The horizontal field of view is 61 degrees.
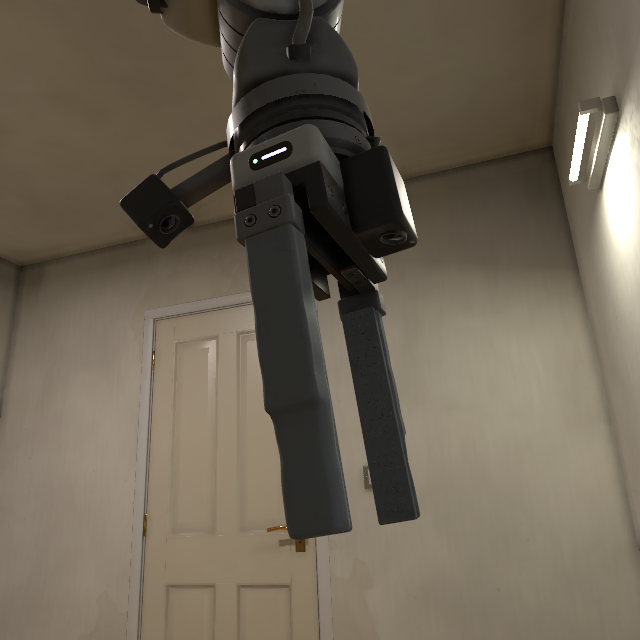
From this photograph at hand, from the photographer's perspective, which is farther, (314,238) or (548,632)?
(548,632)

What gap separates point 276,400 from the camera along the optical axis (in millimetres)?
166

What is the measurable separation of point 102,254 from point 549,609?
255.9 cm

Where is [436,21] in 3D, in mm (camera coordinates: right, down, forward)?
(347, -888, 1623)

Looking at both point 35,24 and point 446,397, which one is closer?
point 35,24

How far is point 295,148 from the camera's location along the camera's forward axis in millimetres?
209

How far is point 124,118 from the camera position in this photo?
1959mm

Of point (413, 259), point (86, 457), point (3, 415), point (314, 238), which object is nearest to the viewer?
point (314, 238)

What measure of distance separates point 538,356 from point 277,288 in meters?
2.024

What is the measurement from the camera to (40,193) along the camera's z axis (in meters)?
2.390

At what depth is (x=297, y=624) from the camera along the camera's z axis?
205.1 centimetres

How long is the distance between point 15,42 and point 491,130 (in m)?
1.654

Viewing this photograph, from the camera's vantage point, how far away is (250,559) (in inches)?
85.86

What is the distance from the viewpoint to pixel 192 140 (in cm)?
209.5

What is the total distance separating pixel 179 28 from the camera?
0.307 meters

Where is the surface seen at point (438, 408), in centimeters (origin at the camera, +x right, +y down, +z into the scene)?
(45.4, 33.9, 208.8)

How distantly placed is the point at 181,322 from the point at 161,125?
957mm

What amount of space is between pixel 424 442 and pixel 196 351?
1.132 metres

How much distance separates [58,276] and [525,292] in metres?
2.374

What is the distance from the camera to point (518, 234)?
217.7 centimetres

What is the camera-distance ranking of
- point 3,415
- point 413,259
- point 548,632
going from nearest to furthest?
point 548,632 < point 413,259 < point 3,415

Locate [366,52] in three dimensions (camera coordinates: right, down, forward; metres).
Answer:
(0.147, -0.845, 1.723)

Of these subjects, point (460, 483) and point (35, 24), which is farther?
point (460, 483)
